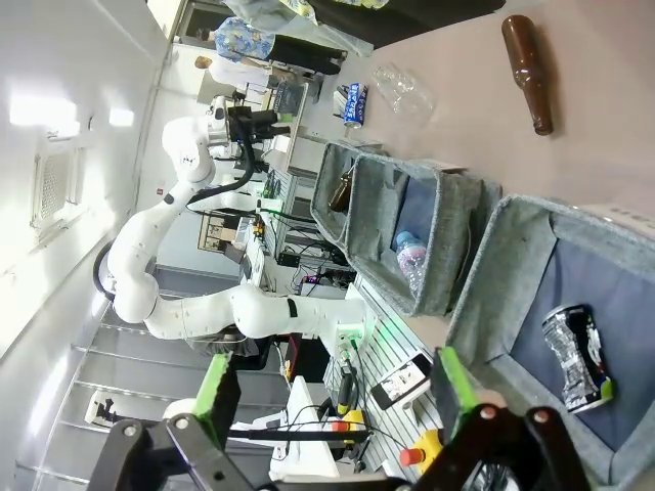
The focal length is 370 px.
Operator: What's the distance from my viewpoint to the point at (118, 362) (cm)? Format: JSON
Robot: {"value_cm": 351.0}
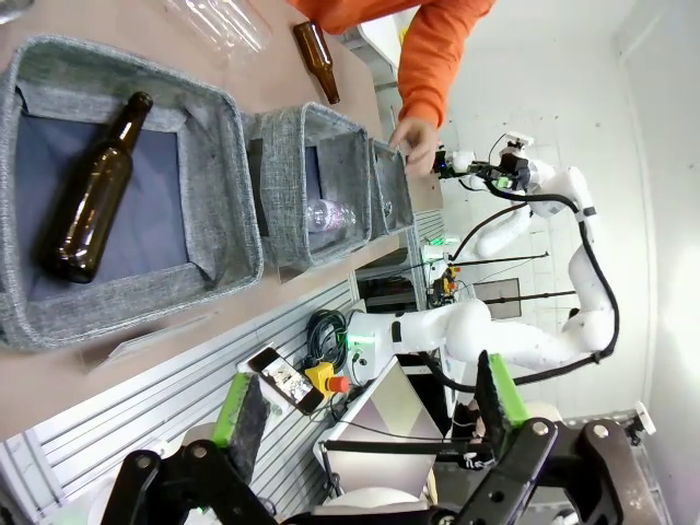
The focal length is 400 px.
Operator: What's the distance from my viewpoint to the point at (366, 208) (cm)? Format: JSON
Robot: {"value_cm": 75.6}
